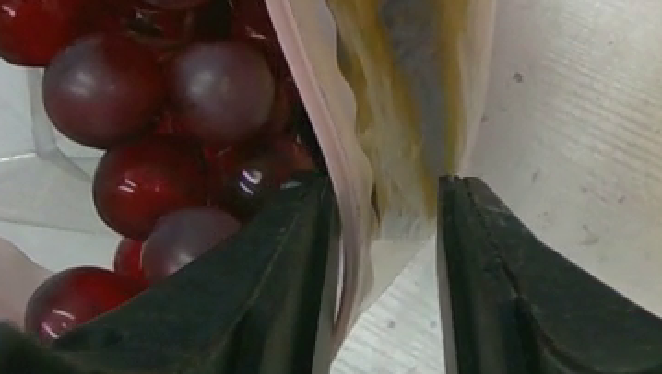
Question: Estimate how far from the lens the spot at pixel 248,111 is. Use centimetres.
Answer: 14.7 cm.

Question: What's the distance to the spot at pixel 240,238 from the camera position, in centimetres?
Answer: 10.7 cm.

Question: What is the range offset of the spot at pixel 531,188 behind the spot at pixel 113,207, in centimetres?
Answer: 16.9 cm.

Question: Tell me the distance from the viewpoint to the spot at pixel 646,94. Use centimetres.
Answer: 31.1 cm.

